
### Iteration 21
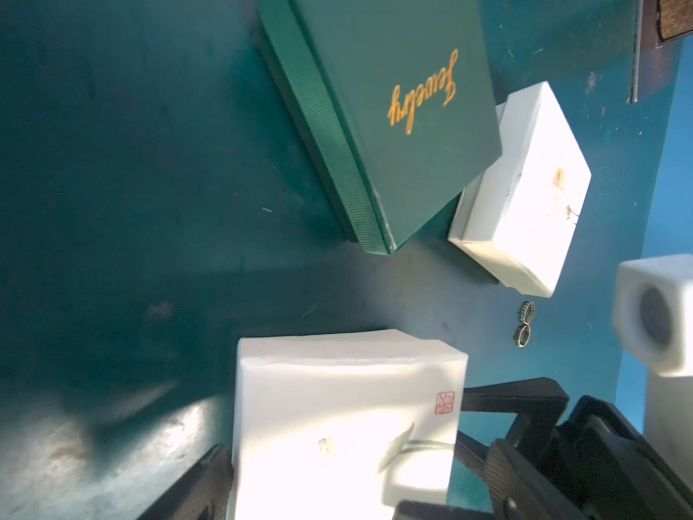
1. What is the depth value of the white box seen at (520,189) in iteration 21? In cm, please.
15.0 centimeters

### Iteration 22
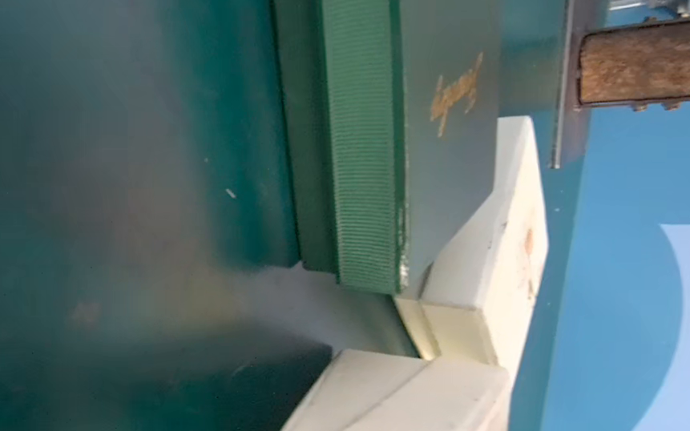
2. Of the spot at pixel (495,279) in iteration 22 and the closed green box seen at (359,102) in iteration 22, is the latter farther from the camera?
no
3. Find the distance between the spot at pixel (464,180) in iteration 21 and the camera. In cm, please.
12.7 centimeters

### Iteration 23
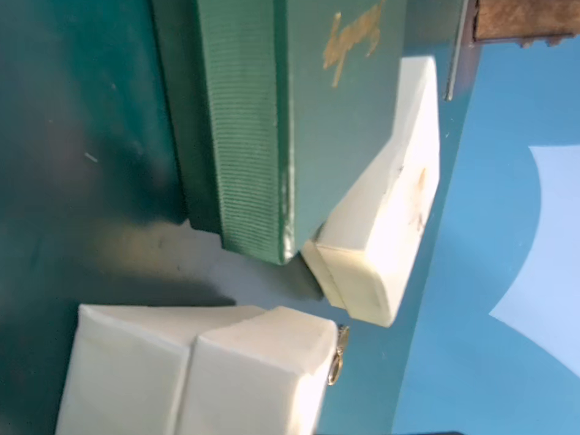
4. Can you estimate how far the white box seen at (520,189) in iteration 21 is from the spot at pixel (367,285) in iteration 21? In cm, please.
9.4 centimeters
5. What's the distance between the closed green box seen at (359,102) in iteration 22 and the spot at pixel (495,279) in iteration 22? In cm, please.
10.7 centimeters
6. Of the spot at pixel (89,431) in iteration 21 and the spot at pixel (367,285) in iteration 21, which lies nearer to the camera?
the spot at pixel (89,431) in iteration 21
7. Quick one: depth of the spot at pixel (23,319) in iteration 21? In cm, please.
8.5 centimeters
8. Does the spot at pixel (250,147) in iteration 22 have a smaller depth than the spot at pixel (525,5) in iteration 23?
yes
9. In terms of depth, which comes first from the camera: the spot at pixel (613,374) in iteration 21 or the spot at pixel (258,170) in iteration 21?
the spot at pixel (258,170) in iteration 21
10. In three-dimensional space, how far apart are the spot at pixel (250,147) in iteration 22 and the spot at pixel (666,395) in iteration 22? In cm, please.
63.9 centimeters
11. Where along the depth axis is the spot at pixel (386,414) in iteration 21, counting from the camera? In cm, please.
10.2 centimeters
